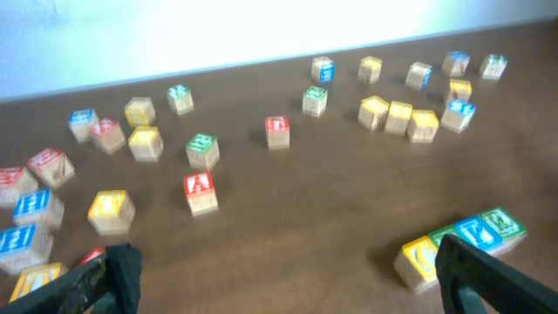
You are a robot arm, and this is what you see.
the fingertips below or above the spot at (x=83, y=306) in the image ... above
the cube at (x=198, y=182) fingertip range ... 23.6 centimetres
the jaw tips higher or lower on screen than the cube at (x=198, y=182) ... lower
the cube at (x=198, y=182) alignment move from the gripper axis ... 9.0 centimetres to the left, 9.1 centimetres down
